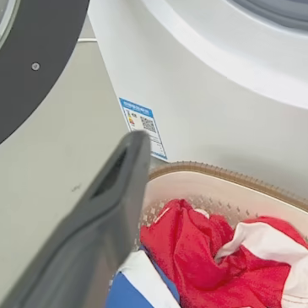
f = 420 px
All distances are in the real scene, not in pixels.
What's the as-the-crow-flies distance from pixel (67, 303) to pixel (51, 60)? Roughly 41.7 cm
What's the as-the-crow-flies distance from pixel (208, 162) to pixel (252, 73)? Roughly 19.2 cm
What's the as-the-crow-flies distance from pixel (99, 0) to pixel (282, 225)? Roughly 35.9 cm
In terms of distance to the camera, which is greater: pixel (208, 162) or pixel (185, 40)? Pixel (208, 162)
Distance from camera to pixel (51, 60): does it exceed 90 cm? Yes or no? No
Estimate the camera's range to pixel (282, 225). Roughly 46.6 cm
